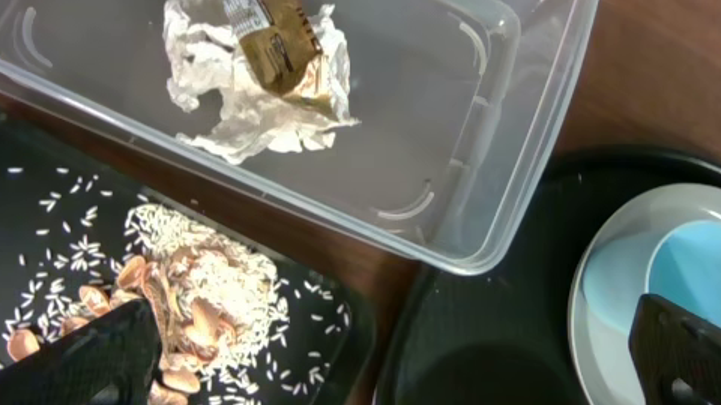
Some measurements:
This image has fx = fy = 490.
What is the full left/right, up/down, forward/back move of the jaws toward the shallow black tray at [479, 365], in cm? Reply in plain English.
Answer:
5.1cm to the right, 18.5cm down and 14.6cm forward, relative to the hand.
How much more forward travel do the fingers need to be level with the white tissue, in cm? Reply in plain English.
Answer:
I'd say 17.2cm.
Which way, and how far, should the hand shift sideways to be centered on the blue cup, in cm? Reply in plain English.
Answer:
About 17.6cm to the right, I think.
Does the TCP fall short of the blue cup after 20cm along its heading? (yes/no)
Answer:
no
How far left or right of the fingertips is the white tissue, in cm? Reply in plain English.
Answer:
I'd say 7.1cm to the left.
